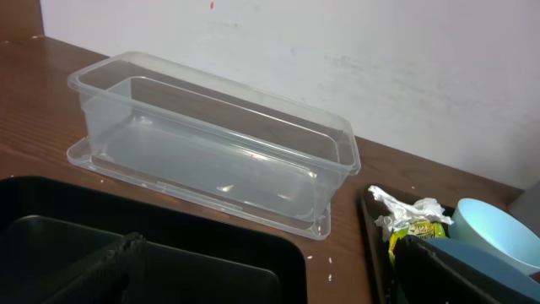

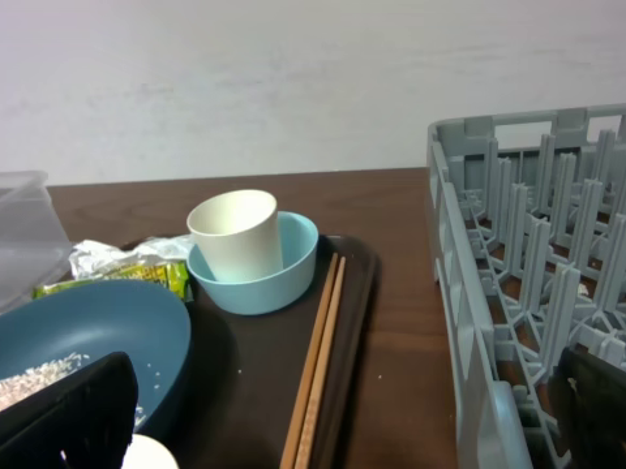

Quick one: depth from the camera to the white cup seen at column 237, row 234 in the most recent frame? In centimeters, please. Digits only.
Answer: 33.1
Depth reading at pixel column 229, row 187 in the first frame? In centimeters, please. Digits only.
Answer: 32.8
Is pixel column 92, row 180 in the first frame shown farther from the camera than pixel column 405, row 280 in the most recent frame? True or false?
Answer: false
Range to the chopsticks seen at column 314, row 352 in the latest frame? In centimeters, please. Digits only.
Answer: 32.0
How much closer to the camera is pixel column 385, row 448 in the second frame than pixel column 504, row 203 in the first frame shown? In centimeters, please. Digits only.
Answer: 30.8
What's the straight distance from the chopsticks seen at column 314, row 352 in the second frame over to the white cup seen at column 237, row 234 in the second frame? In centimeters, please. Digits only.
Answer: 10.8
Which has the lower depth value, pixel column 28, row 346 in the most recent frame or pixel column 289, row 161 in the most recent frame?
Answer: pixel column 28, row 346 in the most recent frame
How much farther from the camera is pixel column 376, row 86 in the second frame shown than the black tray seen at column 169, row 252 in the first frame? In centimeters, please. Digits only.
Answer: 30.1
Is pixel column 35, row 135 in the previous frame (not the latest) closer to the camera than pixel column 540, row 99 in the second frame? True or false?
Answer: true
